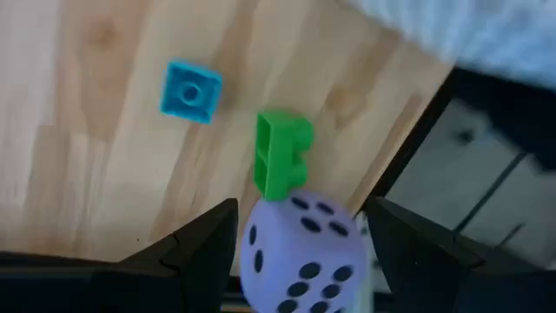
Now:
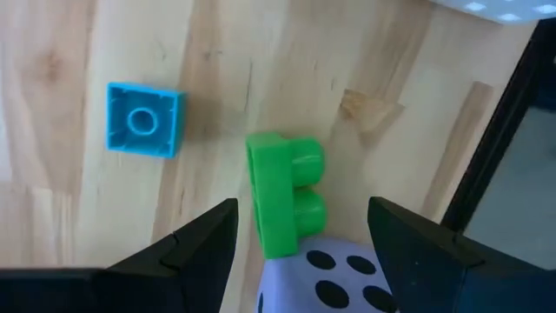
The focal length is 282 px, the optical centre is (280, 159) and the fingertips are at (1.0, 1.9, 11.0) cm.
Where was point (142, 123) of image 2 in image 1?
[189, 96]
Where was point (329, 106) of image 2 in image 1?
[320, 95]
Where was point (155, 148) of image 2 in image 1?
[196, 115]
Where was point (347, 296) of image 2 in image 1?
[319, 227]
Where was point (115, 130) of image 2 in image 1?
[169, 99]
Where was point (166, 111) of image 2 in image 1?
[210, 89]
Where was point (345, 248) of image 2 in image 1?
[314, 197]
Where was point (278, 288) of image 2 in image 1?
[275, 221]
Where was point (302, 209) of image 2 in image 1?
[293, 168]
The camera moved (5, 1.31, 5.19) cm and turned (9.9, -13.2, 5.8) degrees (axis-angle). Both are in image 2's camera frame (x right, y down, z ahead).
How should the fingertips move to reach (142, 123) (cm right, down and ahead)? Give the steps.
In image 1: (189, 96)
Lens distortion: small
Corrected for the turn = (189, 96) rotated by (-9.9, 13.2, -5.8) degrees = (255, 153)
Parallax in x = 255 − 142 = 113 px
Pixels from centre = 255 − 280 = -25 px
Depth = (focal length × move right − pixels from centre × move ahead) / parallax = (282 × 5 − (-25) × 5.19) / 113 = (1410 − (-129.75)) / 113 = 1539.75 / 113 = 13.6 cm
Right of the camera = (x − centre x) × depth / focal length = (142 − 280) × 13.6 / 282 = -6.7 cm
Down from the camera = (y − centre y) × depth / focal length = (123 − 159) × 13.6 / 282 = -1.7 cm
Offset = (right, down, depth) − fingertips = (-6.7, -1.7, 13.6) − (1.0, 1.9, 11.0) = (-7.7, -3.6, 2.6) cm
Between the fingers? no
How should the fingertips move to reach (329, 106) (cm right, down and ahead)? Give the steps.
In image 1: (320, 95)
Lens distortion: small
Corrected for the turn = (320, 95) rotated by (-9.9, 13.2, -5.8) degrees = (383, 135)
Parallax in x = 383 − 329 = 54 px
Pixels from centre = 383 − 280 = 103 px
Depth = (focal length × move right − pixels from centre × move ahead) / parallax = (282 × 5 − 103 × 5.19) / 54 = (1410 − 534.57) / 54 = 875.43 / 54 = 16.2 cm
Right of the camera = (x − centre x) × depth / focal length = (329 − 280) × 16.2 / 282 = 2.8 cm
Down from the camera = (y − centre y) × depth / focal length = (106 − 159) × 16.2 / 282 = -3.0 cm
Offset = (right, down, depth) − fingertips = (2.8, -3.0, 16.2) − (1.0, 1.9, 11.0) = (1.8, -4.9, 5.2) cm
Between the fingers? no
